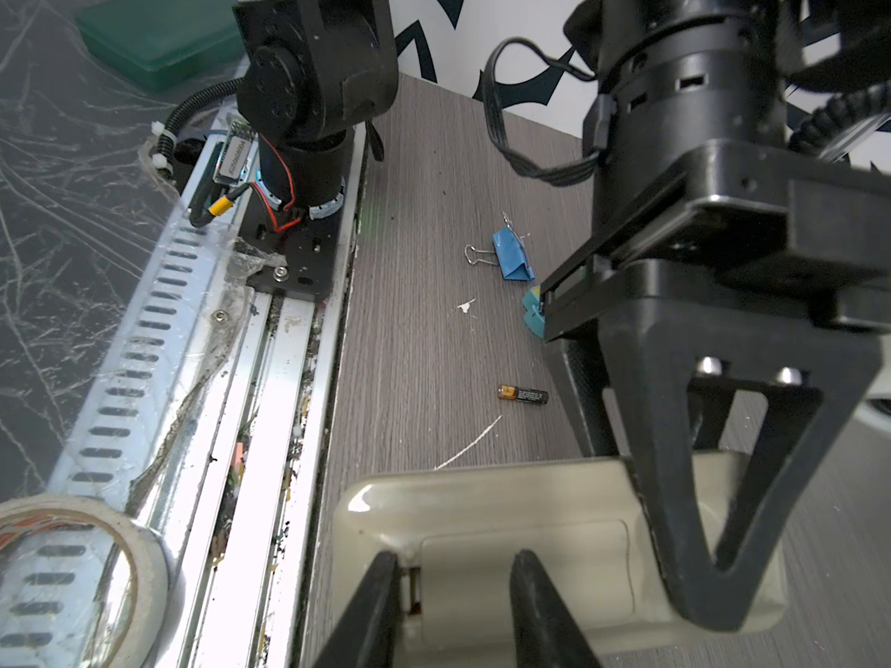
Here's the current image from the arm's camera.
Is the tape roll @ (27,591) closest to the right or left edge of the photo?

Left

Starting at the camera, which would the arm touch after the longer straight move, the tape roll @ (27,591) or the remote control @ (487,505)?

The tape roll

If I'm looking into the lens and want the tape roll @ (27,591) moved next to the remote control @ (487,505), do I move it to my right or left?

Left

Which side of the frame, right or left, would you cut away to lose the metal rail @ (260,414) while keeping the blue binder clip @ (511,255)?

Left

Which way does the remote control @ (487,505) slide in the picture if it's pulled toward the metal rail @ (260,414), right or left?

Left

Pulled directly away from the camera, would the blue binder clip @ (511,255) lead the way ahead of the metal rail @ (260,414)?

Yes

